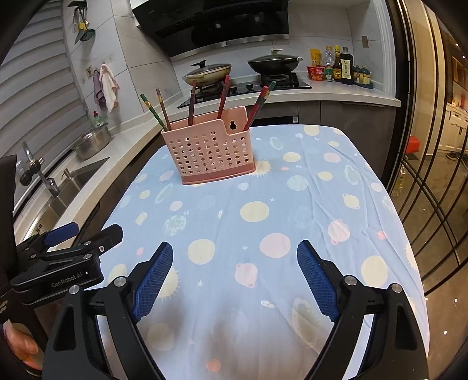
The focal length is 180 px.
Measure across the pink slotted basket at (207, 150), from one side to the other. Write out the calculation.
Real size: about 15.8 cm
Opposite edges: (202, 114), (216, 180)
Apparent size = sqrt((216 - 202)^2 + (180 - 114)^2) = 67 px
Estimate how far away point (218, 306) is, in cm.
21.8
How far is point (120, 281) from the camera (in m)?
0.068
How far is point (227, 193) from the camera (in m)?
0.386
